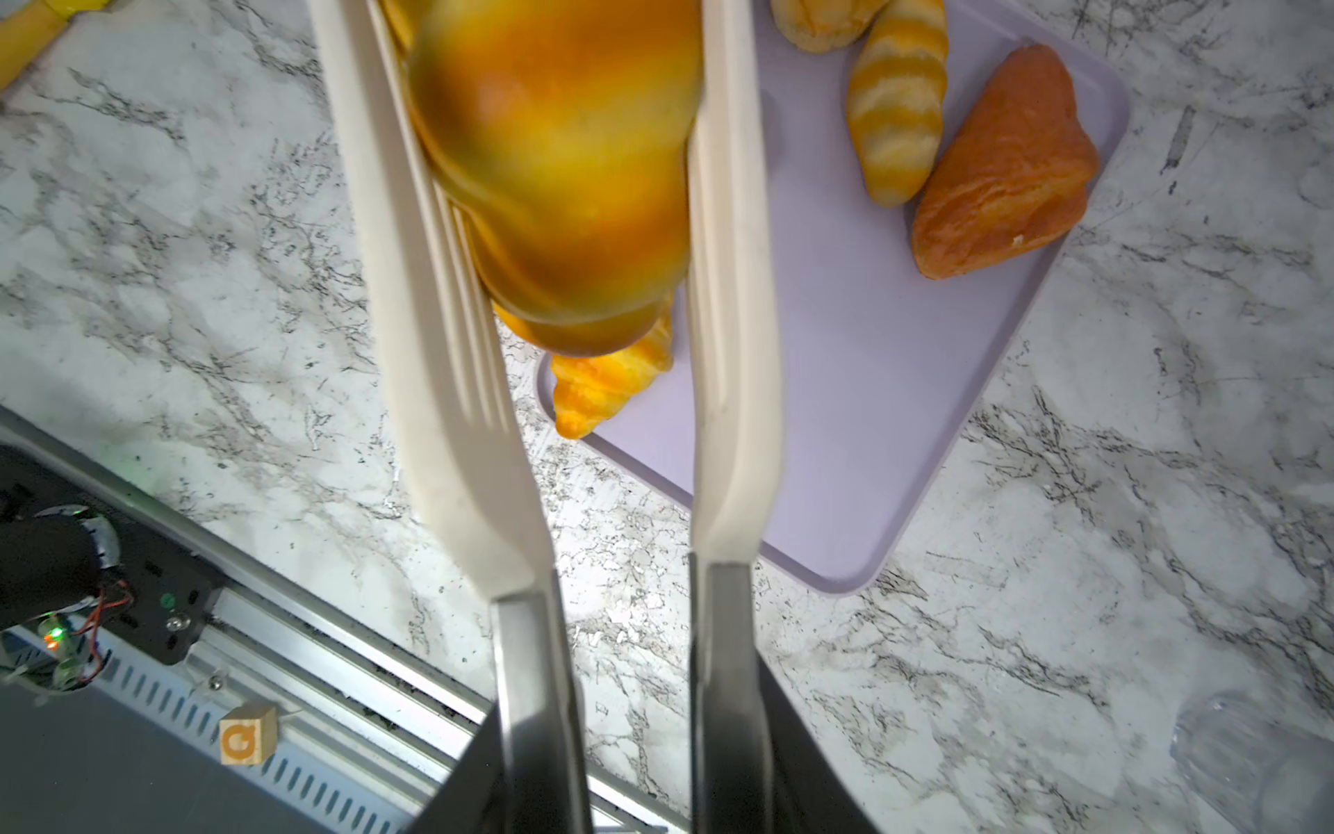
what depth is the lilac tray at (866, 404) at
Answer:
0.322m.
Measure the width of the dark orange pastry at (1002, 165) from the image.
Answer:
0.095m.
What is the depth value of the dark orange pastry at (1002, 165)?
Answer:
0.278m.
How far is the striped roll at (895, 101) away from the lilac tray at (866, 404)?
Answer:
0.178m.
